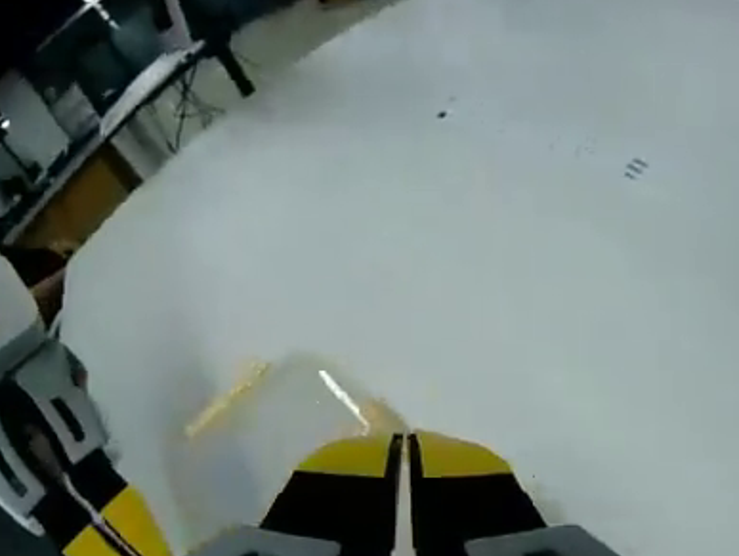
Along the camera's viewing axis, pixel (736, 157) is 21.7 cm out.
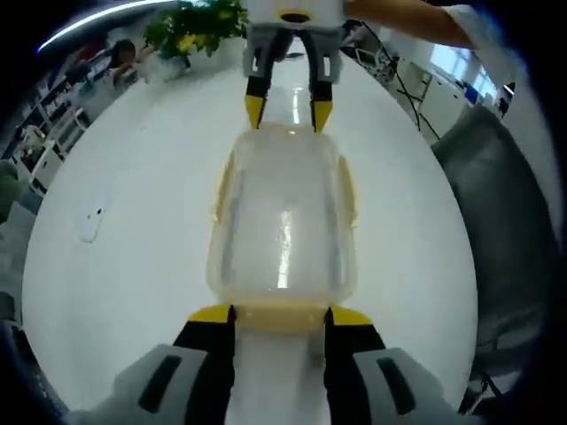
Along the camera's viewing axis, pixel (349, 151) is 24.2 cm out.
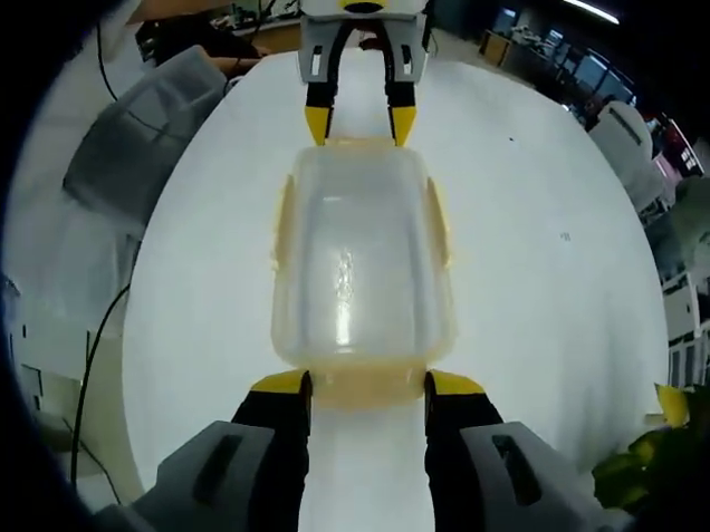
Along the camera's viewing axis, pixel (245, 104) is 34.8 cm out.
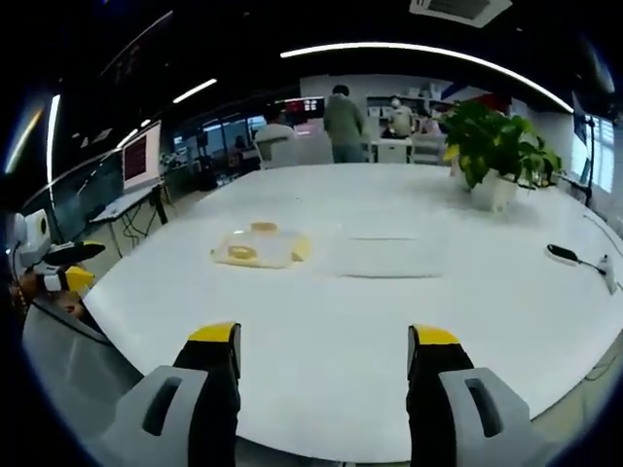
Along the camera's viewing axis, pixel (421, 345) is 7.8 cm out.
